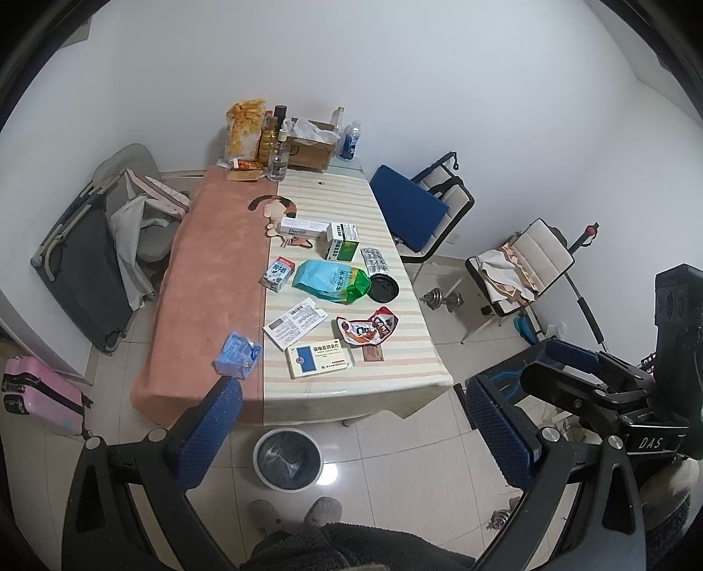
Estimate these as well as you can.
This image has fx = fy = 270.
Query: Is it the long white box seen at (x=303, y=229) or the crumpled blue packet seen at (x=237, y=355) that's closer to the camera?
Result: crumpled blue packet
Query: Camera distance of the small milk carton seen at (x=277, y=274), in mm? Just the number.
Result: 668
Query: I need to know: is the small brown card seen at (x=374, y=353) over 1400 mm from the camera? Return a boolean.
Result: false
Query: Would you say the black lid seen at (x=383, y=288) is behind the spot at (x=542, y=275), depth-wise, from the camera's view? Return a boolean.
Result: false
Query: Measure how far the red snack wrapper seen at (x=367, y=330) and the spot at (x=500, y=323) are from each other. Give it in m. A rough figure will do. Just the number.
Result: 1.83
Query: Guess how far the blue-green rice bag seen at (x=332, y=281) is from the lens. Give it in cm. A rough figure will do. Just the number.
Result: 70
